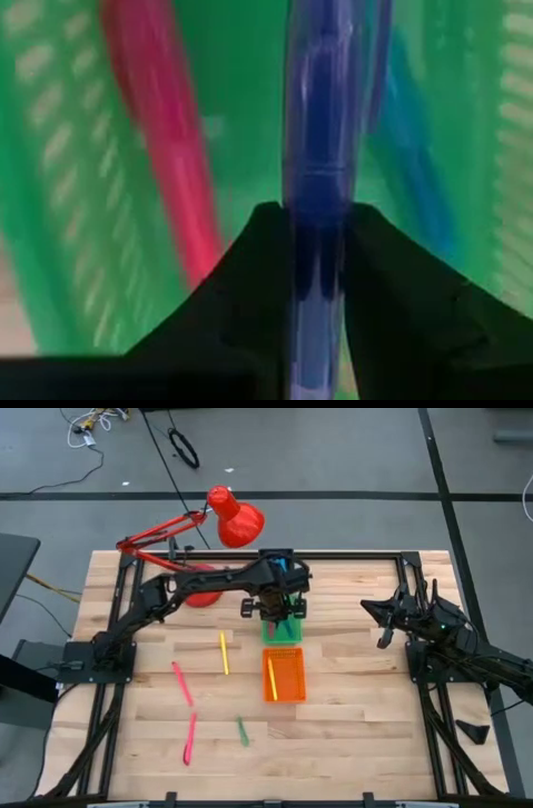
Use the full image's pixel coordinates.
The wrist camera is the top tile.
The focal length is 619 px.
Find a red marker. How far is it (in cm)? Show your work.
Location: (166, 107)
Opposite edges: (139, 132), (196, 116)
Apparent size = sqrt((196 - 139)**2 + (132 - 116)**2) = 59 px
Real size ~ 1.3 cm
Depth = focal length * real size / apparent size = 619 * 1.3 / 59 = 13.6 cm
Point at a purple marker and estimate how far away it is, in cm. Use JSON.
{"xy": [326, 145], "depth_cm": 10.0}
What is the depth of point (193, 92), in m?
0.142
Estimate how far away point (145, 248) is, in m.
0.152
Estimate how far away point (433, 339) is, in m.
0.062
